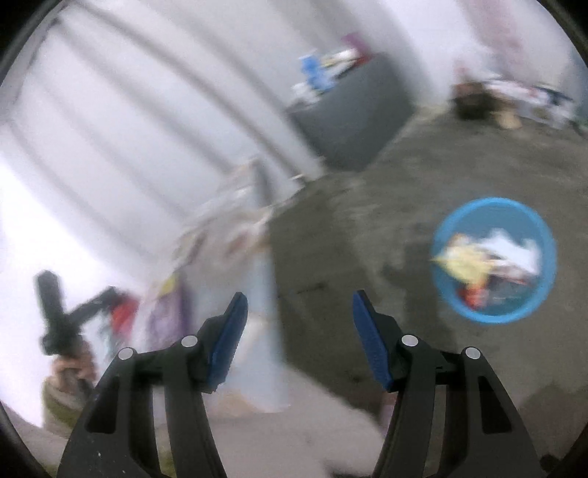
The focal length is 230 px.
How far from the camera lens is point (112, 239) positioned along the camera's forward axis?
3.877 ft

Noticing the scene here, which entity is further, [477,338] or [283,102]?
[283,102]

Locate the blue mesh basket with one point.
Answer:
(494, 201)

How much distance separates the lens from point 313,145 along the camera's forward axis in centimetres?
109.9

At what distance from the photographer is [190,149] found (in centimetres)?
111.2

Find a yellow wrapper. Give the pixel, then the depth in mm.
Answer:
(463, 259), 339 mm

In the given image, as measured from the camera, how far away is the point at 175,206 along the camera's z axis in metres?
1.273

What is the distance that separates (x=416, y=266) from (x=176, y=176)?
51.85 inches

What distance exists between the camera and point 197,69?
76.4cm

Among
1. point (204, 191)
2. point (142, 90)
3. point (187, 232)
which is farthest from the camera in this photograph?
point (204, 191)

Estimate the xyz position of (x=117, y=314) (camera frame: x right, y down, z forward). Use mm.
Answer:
(-1161, 451, 1044)

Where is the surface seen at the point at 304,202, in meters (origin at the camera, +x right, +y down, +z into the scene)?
(0.022, -0.219, 1.199)

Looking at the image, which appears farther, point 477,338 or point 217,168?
point 217,168

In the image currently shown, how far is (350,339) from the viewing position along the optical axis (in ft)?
2.049

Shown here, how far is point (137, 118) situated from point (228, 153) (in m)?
0.612

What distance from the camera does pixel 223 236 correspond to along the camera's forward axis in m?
0.406

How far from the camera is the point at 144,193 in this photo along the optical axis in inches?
45.15

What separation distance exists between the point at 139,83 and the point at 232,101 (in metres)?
0.575

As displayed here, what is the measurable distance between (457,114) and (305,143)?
0.826 meters
